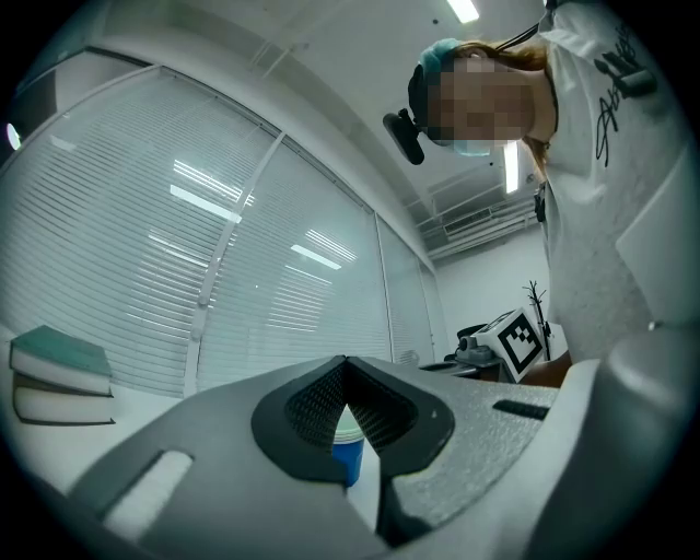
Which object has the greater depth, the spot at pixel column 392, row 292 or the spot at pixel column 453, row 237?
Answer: The spot at pixel column 453, row 237.
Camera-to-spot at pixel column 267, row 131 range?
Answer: 0.85 m from the camera.
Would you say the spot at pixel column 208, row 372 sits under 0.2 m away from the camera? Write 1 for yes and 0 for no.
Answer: 0
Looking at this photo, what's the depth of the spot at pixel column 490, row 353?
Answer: That's 0.16 m.
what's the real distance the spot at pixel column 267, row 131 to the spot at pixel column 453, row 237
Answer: I get 3.28 m.
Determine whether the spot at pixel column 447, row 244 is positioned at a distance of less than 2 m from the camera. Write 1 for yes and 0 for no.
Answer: 0
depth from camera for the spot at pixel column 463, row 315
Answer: Around 2.73 m.
